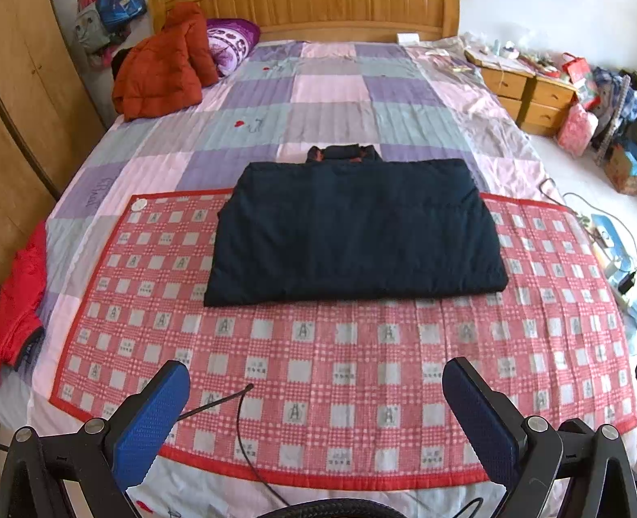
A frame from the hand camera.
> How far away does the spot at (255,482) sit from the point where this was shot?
27.0 cm
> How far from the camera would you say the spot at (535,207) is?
51.0 cm
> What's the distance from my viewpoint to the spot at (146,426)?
5.8 cm
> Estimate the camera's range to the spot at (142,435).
5.5 cm
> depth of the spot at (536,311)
37.8 cm
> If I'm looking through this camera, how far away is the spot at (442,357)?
36.0 cm
